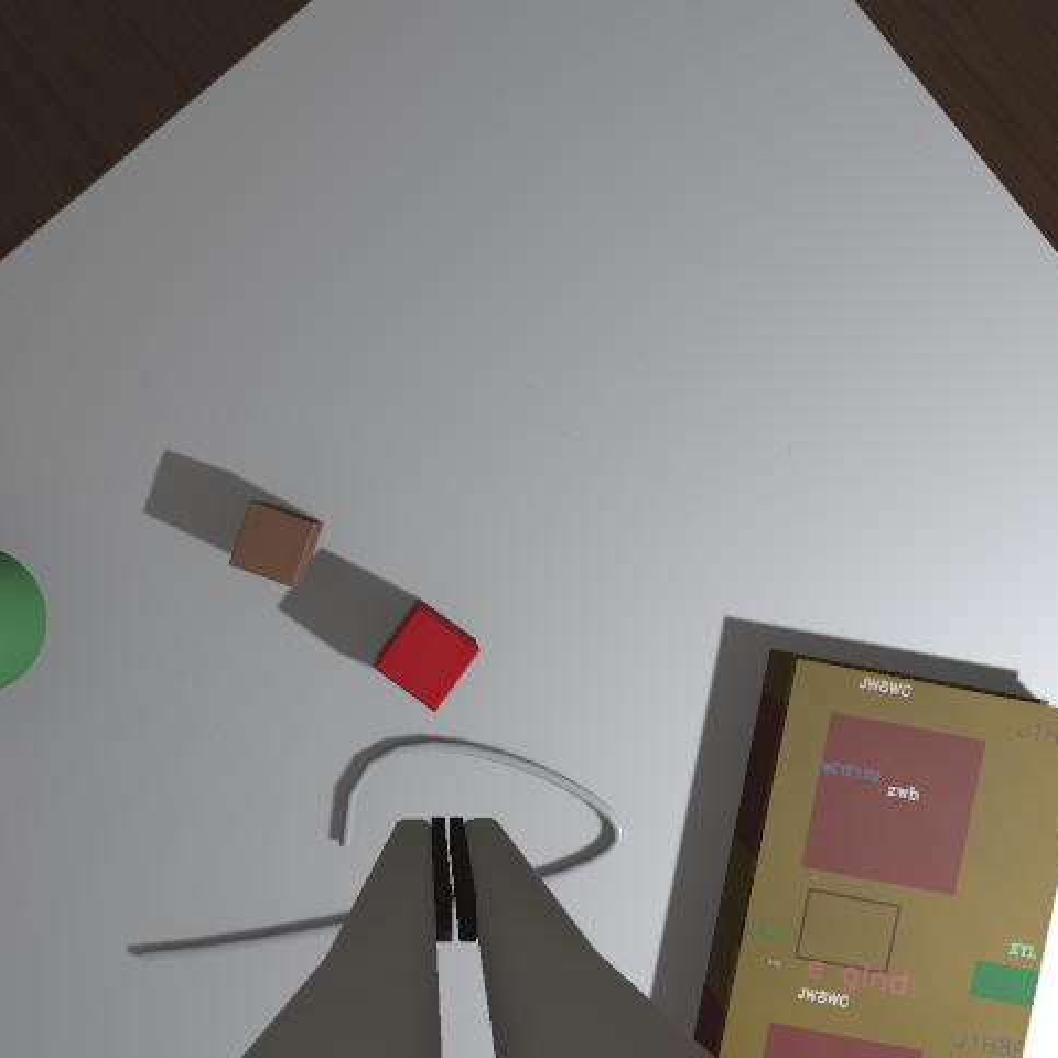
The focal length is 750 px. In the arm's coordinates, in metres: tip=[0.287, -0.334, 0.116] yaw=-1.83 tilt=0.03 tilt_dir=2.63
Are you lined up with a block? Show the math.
Block: at (426, 655)
Spot straight below the gripper: (433, 651)
Offset right in the picture ≈ -0.003 m
Offset up in the picture ≈ -0.001 m
Picture right, in the arm's axes = (cos(yaw), sin(yaw)) = (cos(-1.83), sin(-1.83)) = (-0.256, -0.967)
Picture up, in the arm's axes = (-sin(yaw), cos(yaw)) = (0.967, -0.256)
Move = offset right × picture right + offset up × picture up = -0.003 × (-0.256, -0.967) + (-0.001) × (0.967, -0.256) = (0.000, 0.003) m
New position = tip + move = (0.287, -0.334) + (0.000, 0.003) = (0.287, -0.331) m
Distance to move = √(0.000² + 0.003²) = 0.003 m
Lined up (within 0.02 m)? 0.003 < 0.02, so yes
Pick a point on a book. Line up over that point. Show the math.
Book: at (889, 867)
Spot straight below the gripper: (433, 651)
Offset right in the picture ≈ 0.192 m
Offset up in the picture ≈ -0.094 m
Picture right, in the arm's axes = (cos(yaw), sin(yaw)) = (cos(-1.83), sin(-1.83)) = (-0.256, -0.967)
Picture up, in the arm's axes = (-sin(yaw), cos(yaw)) = (0.967, -0.256)
Move = offset right × picture right + offset up × picture up = 0.192 × (-0.256, -0.967) + (-0.094) × (0.967, -0.256) = (-0.140, -0.162) m
New position = tip + move = (0.287, -0.334) + (-0.140, -0.162) = (0.147, -0.496) m
Distance to move = √((-0.140)² + (-0.162)²) = 0.214 m
Lined up already (within 0.02 m)? 0.214 ≥ 0.02, so no
